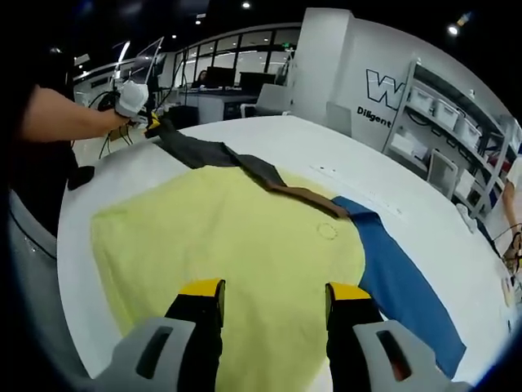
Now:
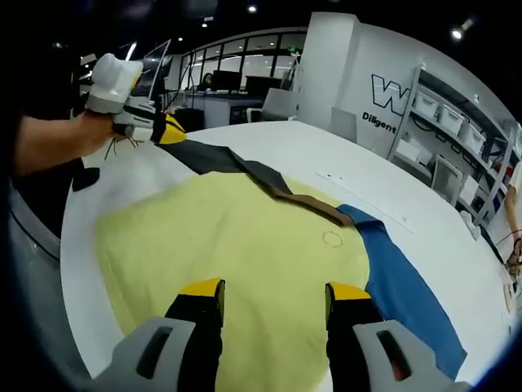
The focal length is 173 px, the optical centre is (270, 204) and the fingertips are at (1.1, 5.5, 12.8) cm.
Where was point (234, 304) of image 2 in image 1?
[230, 298]
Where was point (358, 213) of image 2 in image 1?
[353, 205]
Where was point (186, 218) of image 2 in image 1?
[181, 212]
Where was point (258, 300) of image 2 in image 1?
[255, 294]
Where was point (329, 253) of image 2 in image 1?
[325, 245]
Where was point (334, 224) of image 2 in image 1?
[329, 216]
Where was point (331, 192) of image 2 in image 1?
[326, 184]
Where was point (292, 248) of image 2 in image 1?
[287, 241]
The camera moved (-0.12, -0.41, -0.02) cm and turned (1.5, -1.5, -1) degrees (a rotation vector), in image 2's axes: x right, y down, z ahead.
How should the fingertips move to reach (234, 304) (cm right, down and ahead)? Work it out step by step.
In image 1: (230, 298)
Lens distortion: too large to triangulate
Depth ≈ 14.7 cm
Right of the camera ≈ -3.6 cm
Down from the camera ≈ 9.8 cm
From the fingertips = (right, down, depth) - fingertips = (-3.6, 9.8, 14.7) - (1.1, 5.5, 12.8) = (-4.7, 4.3, 1.9) cm
If I closed now, would that point be between the fingertips? no
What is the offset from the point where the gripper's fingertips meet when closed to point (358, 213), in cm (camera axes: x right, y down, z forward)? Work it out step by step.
In image 1: (353, 205)
Lens distortion: small
Corrected for the turn = (353, 205) rotated by (-1.5, 1.5, 1) degrees = (359, 211)
Shift in y = 211 - 213 = -2 px, too small to triangulate
Depth ≈ 27.4 cm
Right of the camera ≈ 15.2 cm
Down from the camera ≈ 1.6 cm
From the fingertips = (right, down, depth) - fingertips = (15.2, 1.6, 27.4) - (1.1, 5.5, 12.8) = (14.1, -3.9, 14.6) cm
If I closed now, would that point be between the fingertips? no
